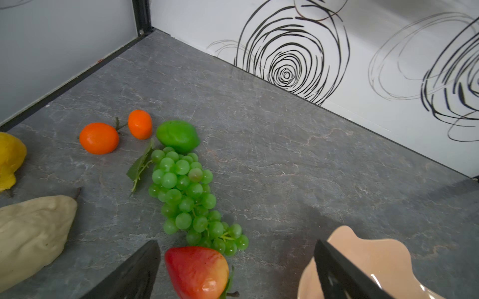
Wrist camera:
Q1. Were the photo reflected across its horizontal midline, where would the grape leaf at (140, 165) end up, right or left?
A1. Left

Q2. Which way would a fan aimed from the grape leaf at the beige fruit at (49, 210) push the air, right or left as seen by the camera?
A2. Left

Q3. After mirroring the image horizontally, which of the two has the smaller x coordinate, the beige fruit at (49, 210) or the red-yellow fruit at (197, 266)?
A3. The red-yellow fruit

